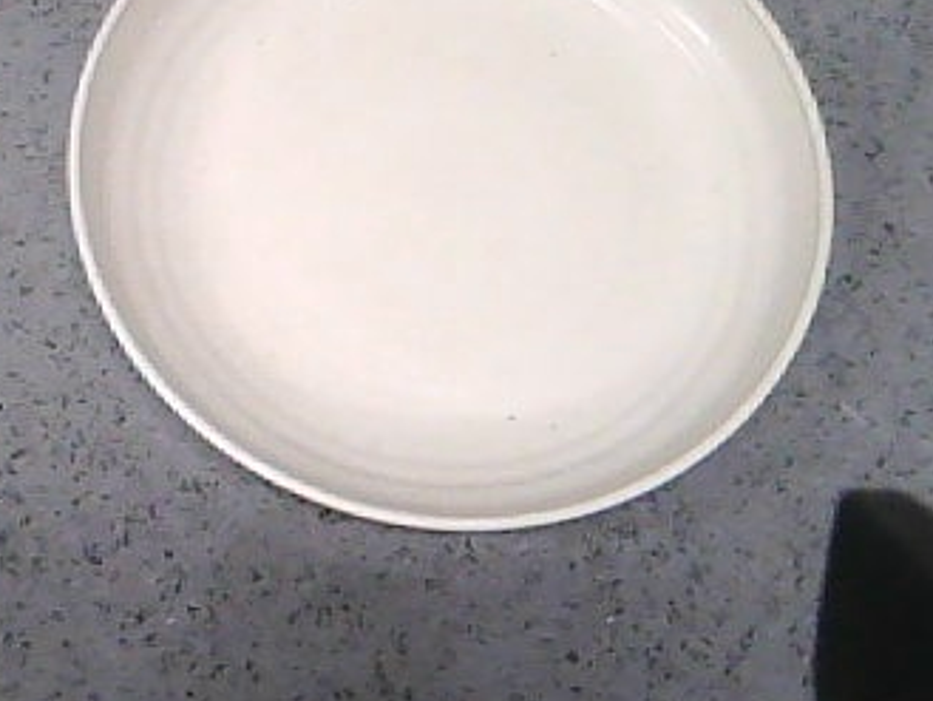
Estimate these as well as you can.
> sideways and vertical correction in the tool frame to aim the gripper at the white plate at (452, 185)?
2.4 cm right / 5.2 cm down
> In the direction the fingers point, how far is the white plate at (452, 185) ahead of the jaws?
about 25.6 cm
